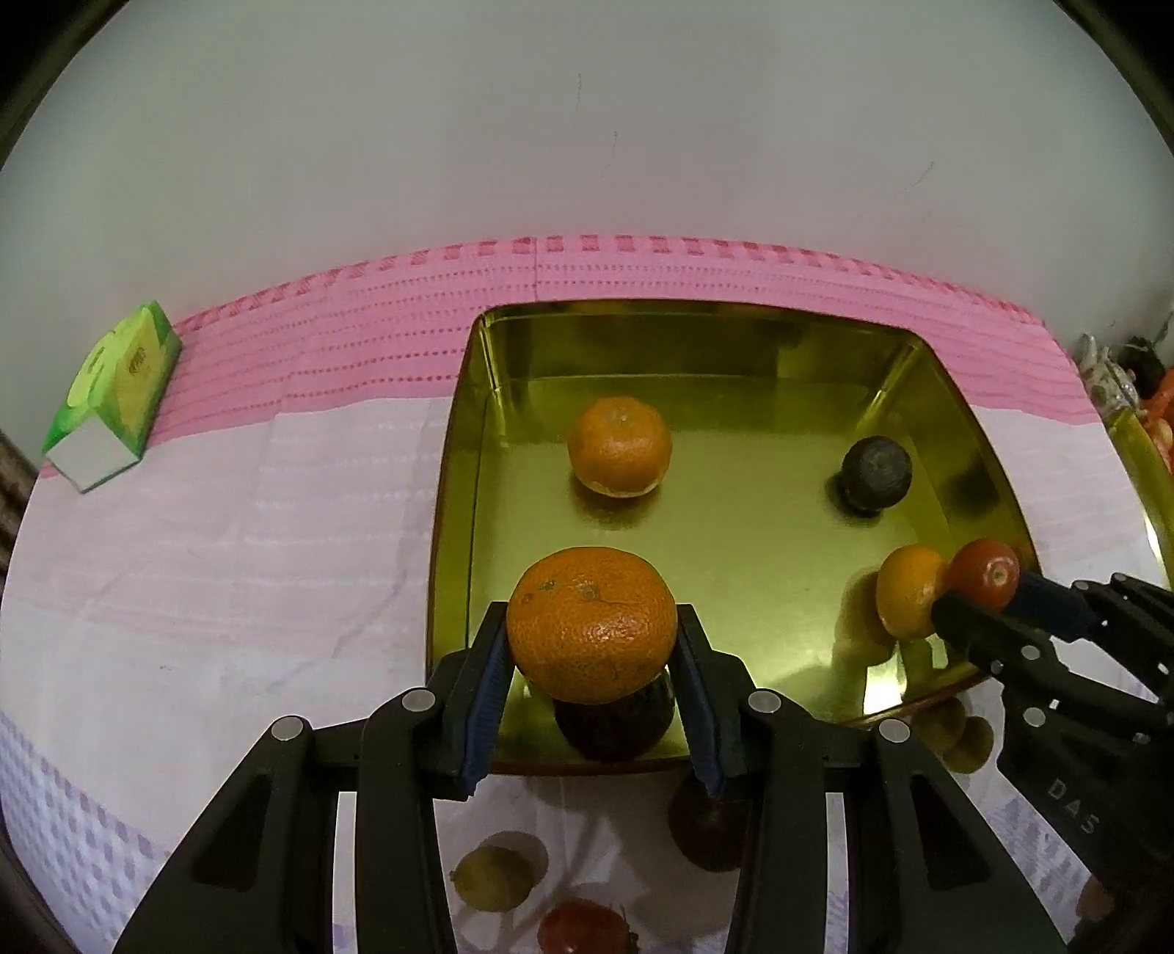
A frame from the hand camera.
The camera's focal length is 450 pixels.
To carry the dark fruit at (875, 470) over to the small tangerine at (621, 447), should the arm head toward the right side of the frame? no
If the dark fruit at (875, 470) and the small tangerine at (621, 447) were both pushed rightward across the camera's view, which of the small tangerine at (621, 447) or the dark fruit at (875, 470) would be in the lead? the dark fruit
